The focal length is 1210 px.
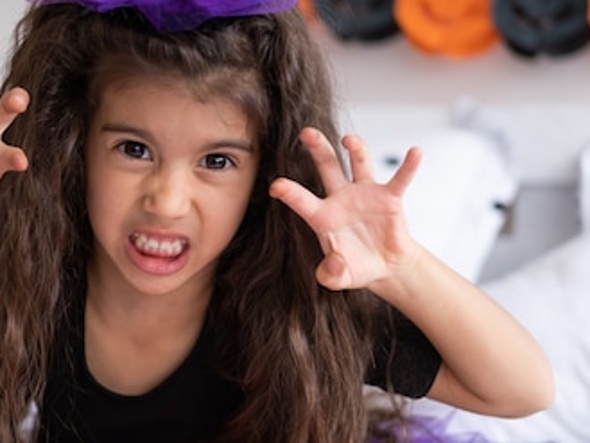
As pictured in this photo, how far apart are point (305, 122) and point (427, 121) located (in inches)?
40.2

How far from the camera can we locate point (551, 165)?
2.06 metres

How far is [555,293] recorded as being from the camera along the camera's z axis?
69.6 inches

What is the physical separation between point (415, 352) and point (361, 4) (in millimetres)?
1116

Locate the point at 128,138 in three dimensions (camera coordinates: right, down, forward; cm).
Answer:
(-15, -7, 106)

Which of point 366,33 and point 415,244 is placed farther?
point 366,33

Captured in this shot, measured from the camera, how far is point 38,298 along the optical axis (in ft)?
3.79

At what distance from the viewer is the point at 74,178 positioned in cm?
116

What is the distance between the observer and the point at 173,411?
121cm

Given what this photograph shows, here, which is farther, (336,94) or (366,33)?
(366,33)

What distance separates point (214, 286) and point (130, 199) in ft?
0.70

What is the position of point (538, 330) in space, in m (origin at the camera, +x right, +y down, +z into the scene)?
(0.34, 0.15, 1.73)

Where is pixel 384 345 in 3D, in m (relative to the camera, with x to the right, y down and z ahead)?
(0.09, 0.12, 1.20)

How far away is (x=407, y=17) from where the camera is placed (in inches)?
84.4

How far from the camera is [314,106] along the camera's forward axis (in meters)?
1.13

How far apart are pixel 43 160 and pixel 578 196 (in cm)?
115

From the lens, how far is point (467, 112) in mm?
2118

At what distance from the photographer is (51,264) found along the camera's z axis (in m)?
1.16

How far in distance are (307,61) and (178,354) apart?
328 mm

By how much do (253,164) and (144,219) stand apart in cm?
13

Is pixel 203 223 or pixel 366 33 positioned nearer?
pixel 203 223
